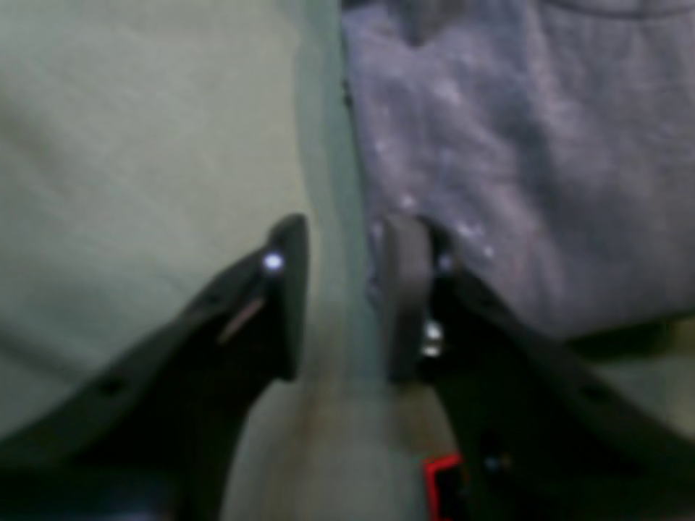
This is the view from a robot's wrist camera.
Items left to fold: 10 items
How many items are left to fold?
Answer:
There are 10 items left to fold.
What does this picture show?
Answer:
It shows an open dark gripper next to a greyish-blue cloth, with a pale green surface around it.
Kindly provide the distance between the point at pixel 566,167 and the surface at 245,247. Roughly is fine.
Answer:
About 12cm.
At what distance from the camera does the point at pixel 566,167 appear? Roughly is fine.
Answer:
About 14cm.
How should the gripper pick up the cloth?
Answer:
Pinch it gently by its edge and lift slowly so it doesn't snag or bunch up.
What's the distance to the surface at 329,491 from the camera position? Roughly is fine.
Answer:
About 14cm.
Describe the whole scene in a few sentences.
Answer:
Two dark gripper fingers reach in from the bottom of a blurry photo. A greyish-blue piece of fabric lies at the upper right, on or beside a pale green surface. A small red-edged dark item shows near the bottom, by the right finger.
